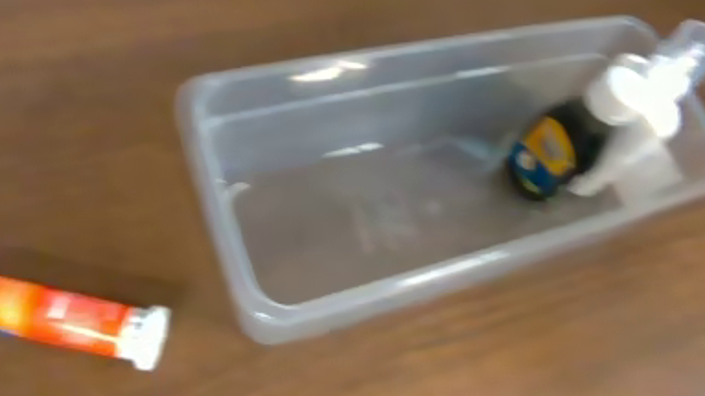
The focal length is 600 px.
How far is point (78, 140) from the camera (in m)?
0.377
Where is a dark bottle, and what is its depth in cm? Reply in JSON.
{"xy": [547, 153], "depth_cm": 40.4}
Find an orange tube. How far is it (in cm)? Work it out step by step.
Location: (2, 304)
Endpoints: (10, 333), (20, 281)
Apparent size = √((20 − 10)² + (333 − 281)²) = 53 px
Physical size ≈ 2.7 cm
Distance from the camera = focal length × physical size ÷ apparent size = 600 × 2.7 ÷ 53 = 30.6 cm
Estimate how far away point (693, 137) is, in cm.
39.4
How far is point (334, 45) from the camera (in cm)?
45.8
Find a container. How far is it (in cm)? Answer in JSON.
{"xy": [317, 264], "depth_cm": 38.1}
